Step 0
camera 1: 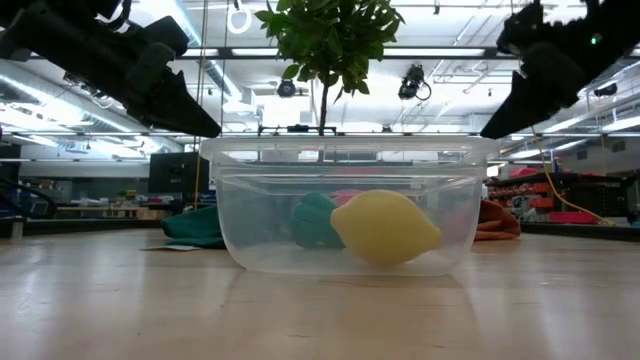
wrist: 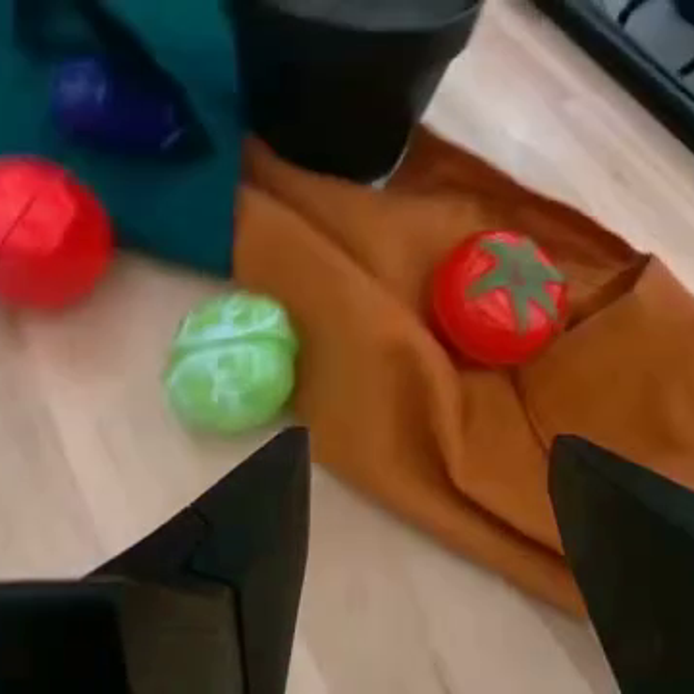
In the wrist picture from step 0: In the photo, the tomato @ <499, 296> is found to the right of the gripper.
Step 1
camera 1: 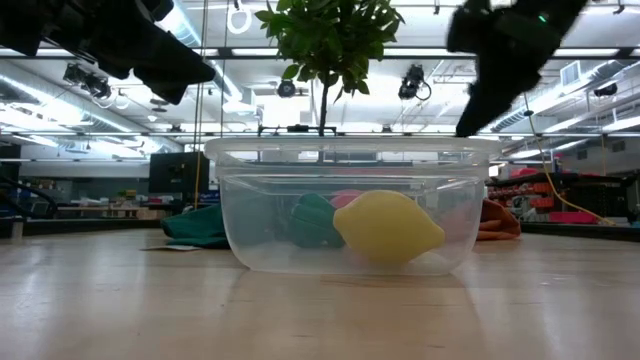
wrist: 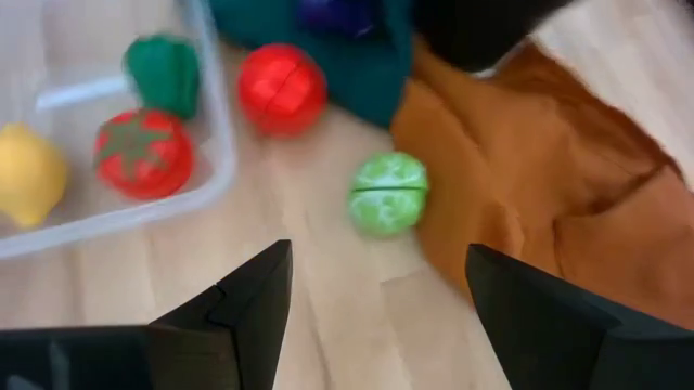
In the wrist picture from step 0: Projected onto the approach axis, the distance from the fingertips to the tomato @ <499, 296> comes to fourteen centimetres.
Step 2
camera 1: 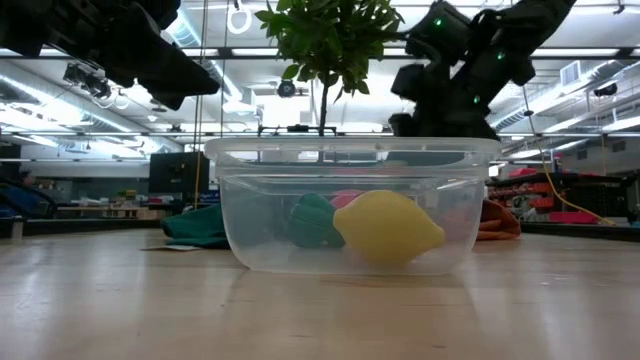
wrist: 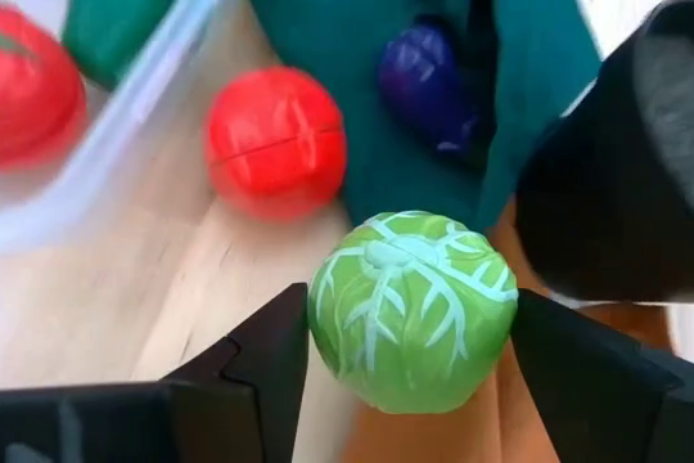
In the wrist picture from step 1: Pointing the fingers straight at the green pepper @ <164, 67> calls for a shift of twelve centimetres left and five centimetres up.
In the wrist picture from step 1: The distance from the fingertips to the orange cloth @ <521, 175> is seventeen centimetres.
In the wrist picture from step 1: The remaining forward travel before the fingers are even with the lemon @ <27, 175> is ten centimetres.
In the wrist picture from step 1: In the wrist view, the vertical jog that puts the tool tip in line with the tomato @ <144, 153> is one centimetre up.
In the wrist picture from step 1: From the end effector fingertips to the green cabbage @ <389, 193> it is ten centimetres.
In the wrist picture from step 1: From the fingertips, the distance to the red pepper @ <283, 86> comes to fourteen centimetres.
